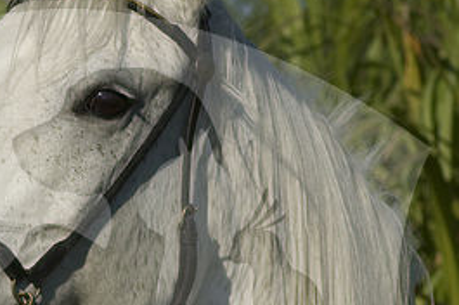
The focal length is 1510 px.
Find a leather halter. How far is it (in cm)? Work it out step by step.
Pixel: (120, 181)
Endpoints: (9, 278), (206, 11)
Size in pixels = sqrt((206 - 9)^2 + (278 - 11)^2) = 332 px
Real size: about 35.1 cm
Depth = focal length * real size / size in pixels = 1510 * 35.1 / 332 = 159.6 cm
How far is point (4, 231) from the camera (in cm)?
157.2
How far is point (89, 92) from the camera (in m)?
1.618
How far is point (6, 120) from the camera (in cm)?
158.3
